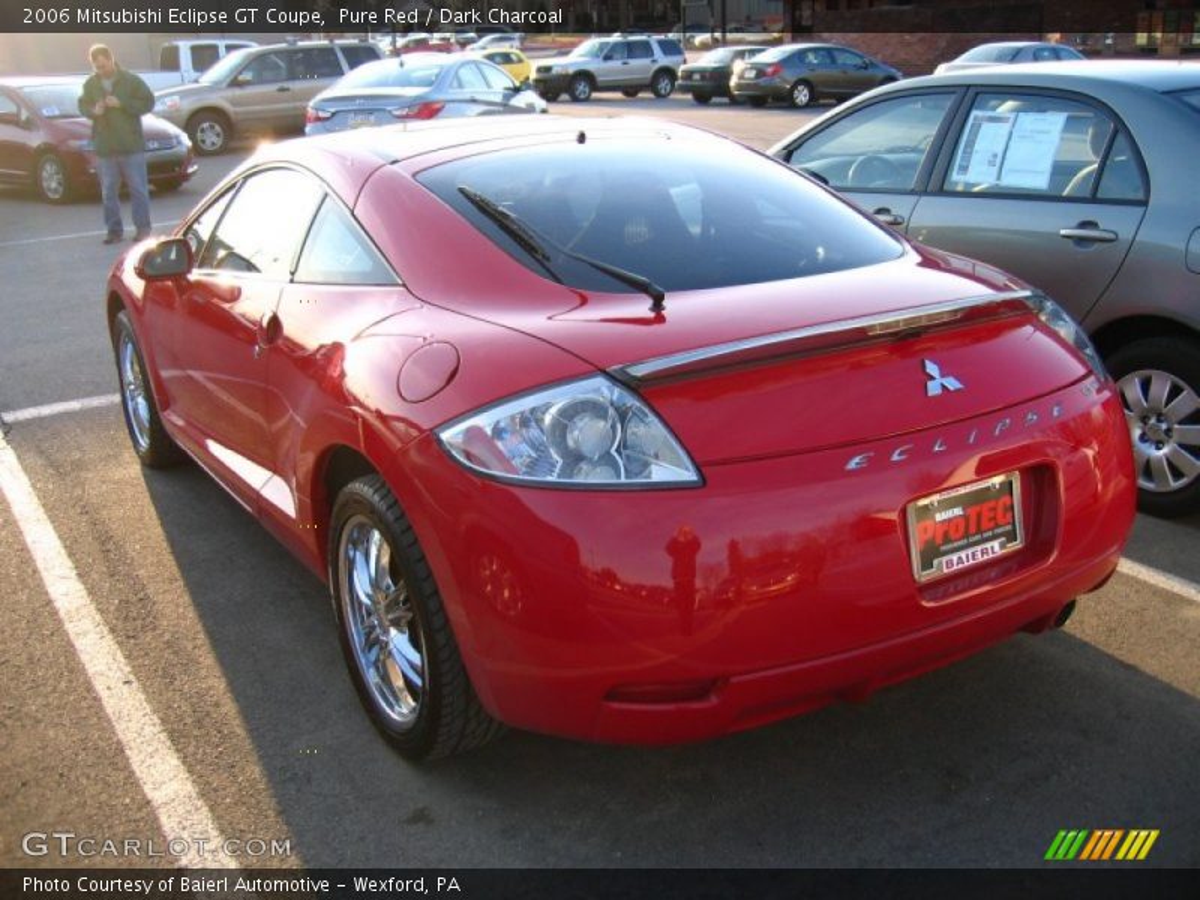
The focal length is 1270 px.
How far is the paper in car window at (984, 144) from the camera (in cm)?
543.4
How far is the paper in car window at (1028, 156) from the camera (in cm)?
525.8
